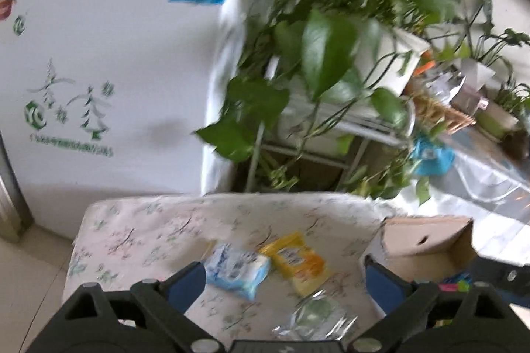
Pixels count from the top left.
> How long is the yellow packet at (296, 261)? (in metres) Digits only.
0.084
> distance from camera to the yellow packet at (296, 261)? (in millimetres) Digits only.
342
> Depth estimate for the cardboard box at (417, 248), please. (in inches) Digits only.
15.1
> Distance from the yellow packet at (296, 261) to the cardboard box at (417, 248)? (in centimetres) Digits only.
19.1
